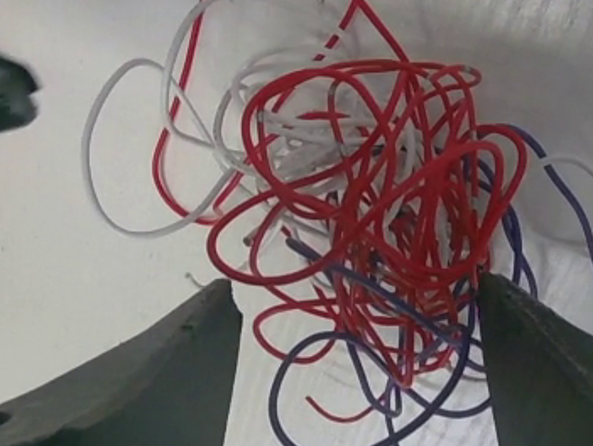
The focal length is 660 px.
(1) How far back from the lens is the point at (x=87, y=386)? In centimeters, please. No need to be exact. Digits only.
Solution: 9
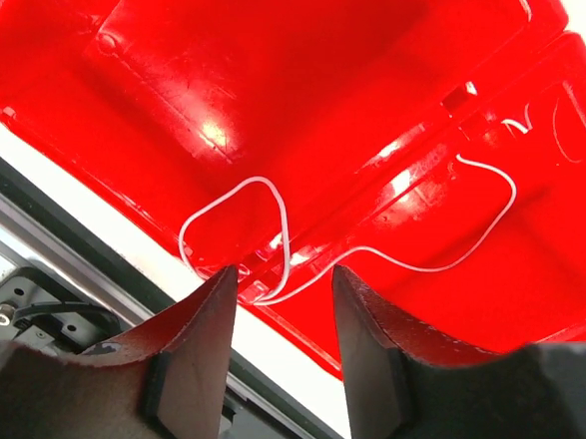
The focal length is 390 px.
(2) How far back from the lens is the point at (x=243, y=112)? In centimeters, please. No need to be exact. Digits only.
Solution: 20
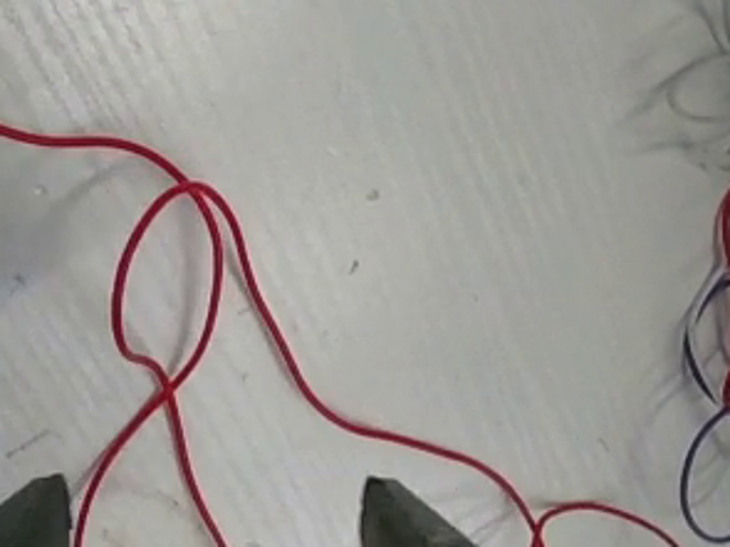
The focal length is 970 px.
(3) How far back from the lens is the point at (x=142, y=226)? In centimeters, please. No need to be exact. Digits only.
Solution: 20
